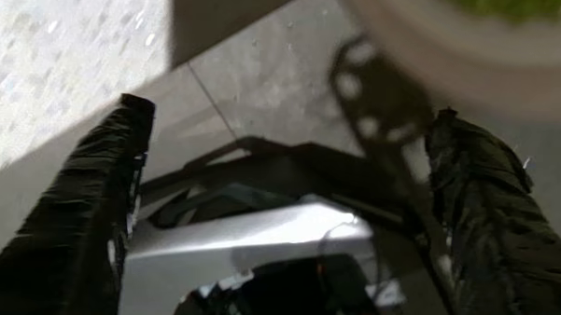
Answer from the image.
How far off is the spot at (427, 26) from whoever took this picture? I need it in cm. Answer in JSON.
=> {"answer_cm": 18.0}
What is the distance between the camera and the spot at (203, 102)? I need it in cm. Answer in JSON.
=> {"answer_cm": 19.4}
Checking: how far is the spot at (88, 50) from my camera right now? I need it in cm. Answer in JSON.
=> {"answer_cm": 18.9}
